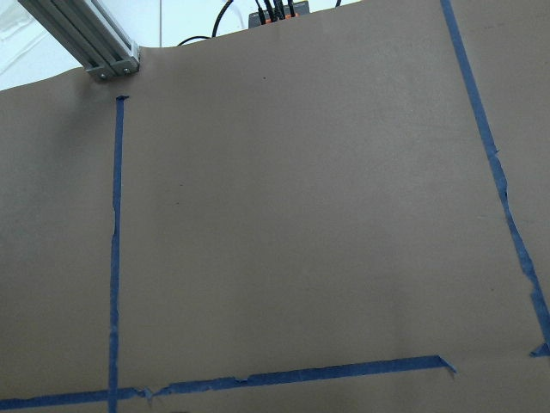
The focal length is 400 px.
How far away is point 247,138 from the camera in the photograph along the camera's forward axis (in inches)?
17.58

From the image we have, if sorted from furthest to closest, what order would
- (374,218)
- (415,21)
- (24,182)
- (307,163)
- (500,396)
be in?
(24,182), (415,21), (307,163), (374,218), (500,396)

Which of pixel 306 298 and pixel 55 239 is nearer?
pixel 306 298

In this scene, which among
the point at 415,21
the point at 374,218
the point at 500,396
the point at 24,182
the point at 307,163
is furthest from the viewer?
the point at 24,182

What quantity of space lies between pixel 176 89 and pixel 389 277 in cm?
33.1

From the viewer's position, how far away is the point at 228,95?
1.542 feet

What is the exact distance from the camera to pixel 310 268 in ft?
1.26

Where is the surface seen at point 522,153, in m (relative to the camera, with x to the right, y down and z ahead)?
(0.235, -0.049, 0.378)

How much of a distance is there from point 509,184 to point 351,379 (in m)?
0.23

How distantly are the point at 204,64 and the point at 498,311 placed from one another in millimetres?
413

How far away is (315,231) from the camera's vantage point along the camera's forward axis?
0.40 metres

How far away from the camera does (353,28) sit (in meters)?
0.46

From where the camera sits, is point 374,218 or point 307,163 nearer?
point 374,218

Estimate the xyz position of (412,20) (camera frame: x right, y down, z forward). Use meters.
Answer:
(0.155, -0.210, 0.450)

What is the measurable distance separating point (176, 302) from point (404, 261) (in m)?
0.23

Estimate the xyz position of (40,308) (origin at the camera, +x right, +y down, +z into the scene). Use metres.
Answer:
(-0.257, 0.113, 0.433)

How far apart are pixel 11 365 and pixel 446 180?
0.49 m

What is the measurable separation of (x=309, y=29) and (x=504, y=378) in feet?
1.34

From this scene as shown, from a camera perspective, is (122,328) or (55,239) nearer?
(122,328)

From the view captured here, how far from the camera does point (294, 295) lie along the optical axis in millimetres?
381

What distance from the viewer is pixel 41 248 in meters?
0.46

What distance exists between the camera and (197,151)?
0.46m

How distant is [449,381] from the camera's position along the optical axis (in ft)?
1.09
